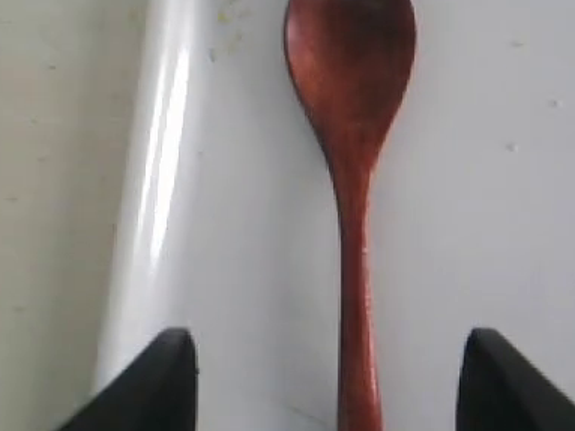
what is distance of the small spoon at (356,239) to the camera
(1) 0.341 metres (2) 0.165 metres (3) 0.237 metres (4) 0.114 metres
3
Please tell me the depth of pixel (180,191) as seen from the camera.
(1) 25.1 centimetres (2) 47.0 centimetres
1
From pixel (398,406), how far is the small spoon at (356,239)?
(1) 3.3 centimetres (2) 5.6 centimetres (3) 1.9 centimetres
2
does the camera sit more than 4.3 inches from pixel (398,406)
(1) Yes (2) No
1
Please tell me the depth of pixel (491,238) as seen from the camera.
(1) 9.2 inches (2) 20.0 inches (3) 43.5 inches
1
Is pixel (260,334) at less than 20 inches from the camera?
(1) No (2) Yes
2
